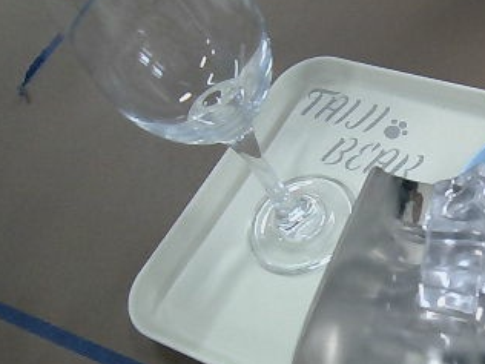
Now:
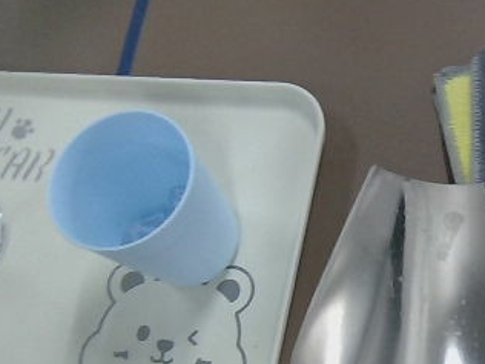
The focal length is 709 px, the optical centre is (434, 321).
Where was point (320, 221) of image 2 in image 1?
out of view
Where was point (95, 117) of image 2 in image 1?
[474, 132]
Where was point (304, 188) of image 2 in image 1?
out of view
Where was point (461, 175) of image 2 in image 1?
out of view
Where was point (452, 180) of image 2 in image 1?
out of view
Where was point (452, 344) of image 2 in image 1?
out of view
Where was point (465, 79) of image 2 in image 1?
out of view
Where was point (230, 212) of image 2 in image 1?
out of view
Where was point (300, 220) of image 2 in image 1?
out of view
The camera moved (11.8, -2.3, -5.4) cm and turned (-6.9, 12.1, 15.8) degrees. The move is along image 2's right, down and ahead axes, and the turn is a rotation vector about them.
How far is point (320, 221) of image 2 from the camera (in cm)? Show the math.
Same point in image 1: out of view, so can't triangulate
Depth by eye ≈ 42.0 cm
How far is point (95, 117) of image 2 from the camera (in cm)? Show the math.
Same point in image 1: (474, 132)
Lens distortion: small
Without the rotation = (474, 132) rotated by (6.9, -12.1, -15.8) degrees = (255, 51)
Parallax in x = 255 − 95 = 160 px
Pixels from centre = 255 − 434 = -179 px
Depth = (focal length × move right − pixels from centre × move ahead) / parallax = (709 × 11.8 − (-179) × (-5.4)) / 160 = (8366.2 − 966.6) / 160 = 7399.6 / 160 = 46.2 cm
